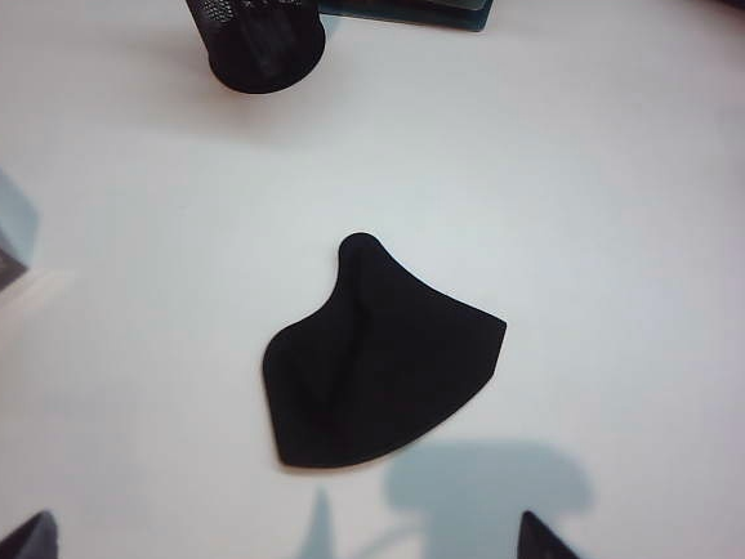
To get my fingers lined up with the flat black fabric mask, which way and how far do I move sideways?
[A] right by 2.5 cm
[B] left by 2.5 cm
A

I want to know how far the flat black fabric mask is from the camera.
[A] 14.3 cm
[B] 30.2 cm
B

